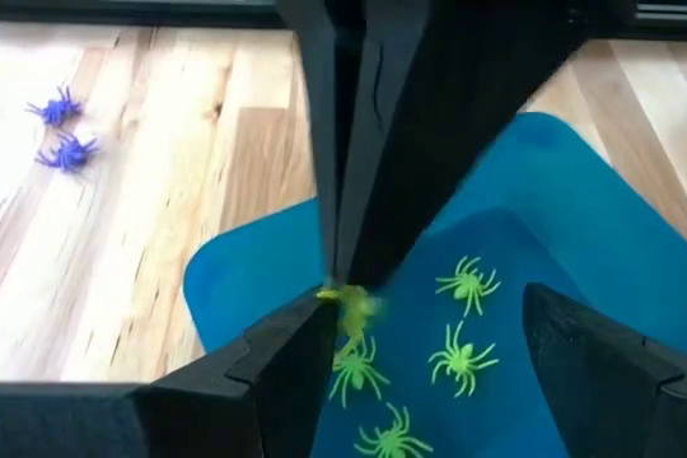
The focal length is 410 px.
Would the right arm have the shorter reach to the purple spider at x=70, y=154, if arms stood at the photo's left and right edges?
a. no b. yes
a. no

If the gripper needs to retreat from the purple spider, does it go right or left from the camera's viewpoint?
a. left b. right
b. right

If this photo were flipped upside down, would the purple spider appear below the bright green spider trinket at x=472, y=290?
a. yes b. no
a. yes

